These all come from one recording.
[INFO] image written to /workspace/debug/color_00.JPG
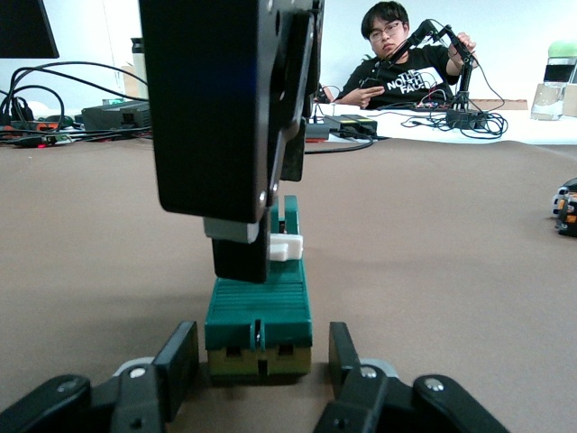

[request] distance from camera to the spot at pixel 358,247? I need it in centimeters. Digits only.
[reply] 26.4
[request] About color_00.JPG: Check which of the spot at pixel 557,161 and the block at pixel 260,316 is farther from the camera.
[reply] spot at pixel 557,161
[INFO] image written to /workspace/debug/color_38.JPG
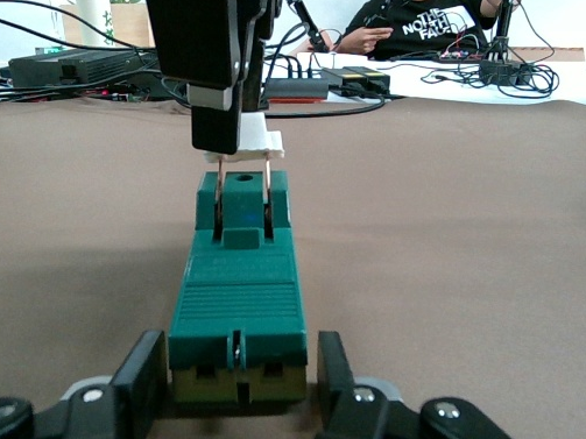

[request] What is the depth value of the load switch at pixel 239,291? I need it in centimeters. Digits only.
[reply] 16.0
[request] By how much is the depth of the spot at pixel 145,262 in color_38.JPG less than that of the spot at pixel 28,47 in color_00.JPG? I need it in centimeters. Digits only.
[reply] 47.4
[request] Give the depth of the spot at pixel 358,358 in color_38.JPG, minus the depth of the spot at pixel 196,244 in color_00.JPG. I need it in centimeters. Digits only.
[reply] -9.5
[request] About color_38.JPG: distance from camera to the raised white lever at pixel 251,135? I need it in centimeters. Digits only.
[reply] 21.7
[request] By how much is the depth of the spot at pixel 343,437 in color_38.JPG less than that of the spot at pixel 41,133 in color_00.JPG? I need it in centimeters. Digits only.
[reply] 53.8
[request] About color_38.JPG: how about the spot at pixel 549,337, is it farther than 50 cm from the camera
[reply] No
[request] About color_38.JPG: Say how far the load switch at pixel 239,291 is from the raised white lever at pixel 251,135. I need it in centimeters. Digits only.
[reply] 8.8
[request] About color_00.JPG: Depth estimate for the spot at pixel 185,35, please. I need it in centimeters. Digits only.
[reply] 8.6
